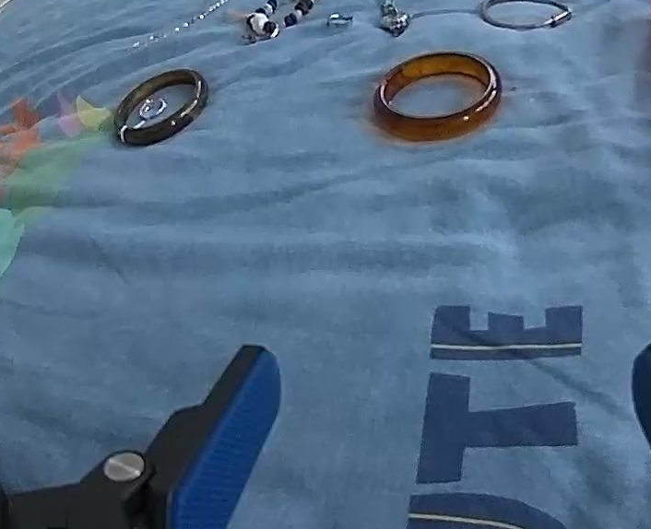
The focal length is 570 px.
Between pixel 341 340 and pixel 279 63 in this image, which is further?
pixel 279 63

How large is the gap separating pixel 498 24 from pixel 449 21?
3.7cm

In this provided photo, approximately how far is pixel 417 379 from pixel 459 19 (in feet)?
0.95

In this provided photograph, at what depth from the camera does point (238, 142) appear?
343mm

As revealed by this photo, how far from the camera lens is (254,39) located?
1.405ft

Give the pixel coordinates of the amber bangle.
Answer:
(437, 109)

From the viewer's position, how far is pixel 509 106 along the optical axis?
0.986ft

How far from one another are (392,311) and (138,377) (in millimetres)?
121

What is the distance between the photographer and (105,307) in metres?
0.28

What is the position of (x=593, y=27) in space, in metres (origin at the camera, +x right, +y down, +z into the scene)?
(0.186, -0.169, 0.344)

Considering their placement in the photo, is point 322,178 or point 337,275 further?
point 322,178

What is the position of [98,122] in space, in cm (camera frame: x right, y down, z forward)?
(-18.2, -10.3, 40.9)

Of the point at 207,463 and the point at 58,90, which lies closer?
the point at 207,463

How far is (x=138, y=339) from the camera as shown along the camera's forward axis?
264 millimetres

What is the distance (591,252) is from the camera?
0.757 ft

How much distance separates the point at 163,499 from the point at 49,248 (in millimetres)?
294

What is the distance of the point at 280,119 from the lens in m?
0.35

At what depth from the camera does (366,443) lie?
207mm
